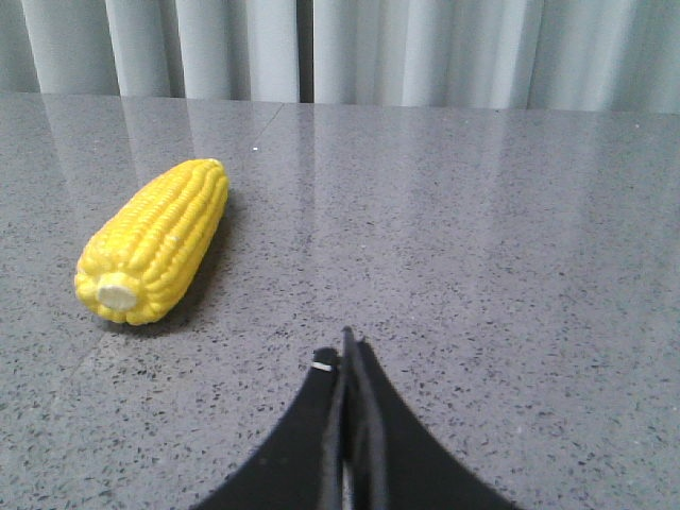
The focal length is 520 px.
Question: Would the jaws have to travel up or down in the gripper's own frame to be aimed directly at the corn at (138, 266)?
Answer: Move the gripper down.

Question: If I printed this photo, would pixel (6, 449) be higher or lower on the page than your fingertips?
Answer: In the photo, pixel (6, 449) appears lower than the fingertips.

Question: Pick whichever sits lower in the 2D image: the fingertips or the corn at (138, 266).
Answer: The fingertips are lower in the 2D image.

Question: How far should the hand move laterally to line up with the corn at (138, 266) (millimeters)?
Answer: Around 92 millimetres to the left.

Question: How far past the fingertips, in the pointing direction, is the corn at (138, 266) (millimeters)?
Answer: Close to 117 millimetres.

